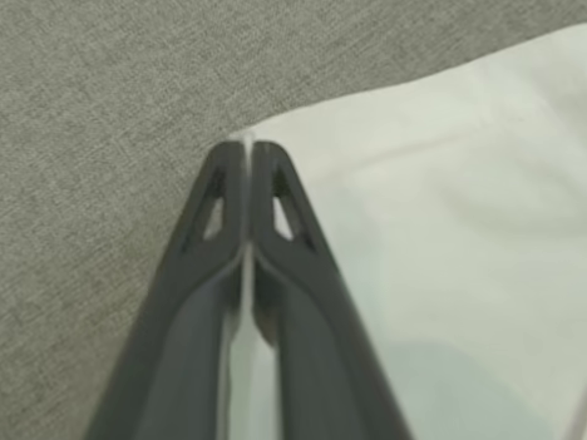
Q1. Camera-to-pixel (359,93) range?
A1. 6.3 in

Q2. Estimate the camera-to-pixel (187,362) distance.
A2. 2.8 in

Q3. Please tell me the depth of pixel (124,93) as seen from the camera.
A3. 6.2 in

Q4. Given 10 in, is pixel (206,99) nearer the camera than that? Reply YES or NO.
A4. YES

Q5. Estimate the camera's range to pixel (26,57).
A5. 6.2 in

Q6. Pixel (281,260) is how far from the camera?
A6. 3.3 in

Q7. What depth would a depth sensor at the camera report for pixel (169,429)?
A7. 2.6 in

